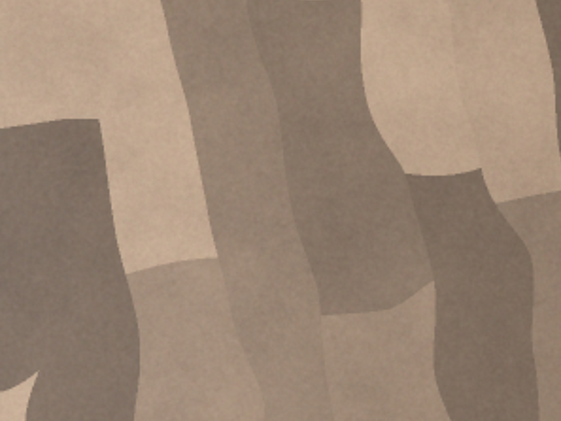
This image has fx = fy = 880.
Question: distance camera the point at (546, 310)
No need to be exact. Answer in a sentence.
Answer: That's 403 millimetres.

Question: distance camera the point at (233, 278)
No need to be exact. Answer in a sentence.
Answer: That's 386 millimetres.

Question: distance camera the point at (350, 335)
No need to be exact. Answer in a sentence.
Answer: That's 389 millimetres.

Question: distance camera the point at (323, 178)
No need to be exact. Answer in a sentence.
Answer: That's 398 millimetres.

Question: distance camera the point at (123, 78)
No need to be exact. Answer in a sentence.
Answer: That's 393 millimetres.

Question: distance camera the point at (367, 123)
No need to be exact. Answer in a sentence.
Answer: That's 405 millimetres.

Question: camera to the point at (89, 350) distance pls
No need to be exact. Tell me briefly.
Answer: Close to 372 millimetres.

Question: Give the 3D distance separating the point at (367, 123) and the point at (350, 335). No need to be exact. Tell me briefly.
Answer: Around 95 millimetres, point to point.

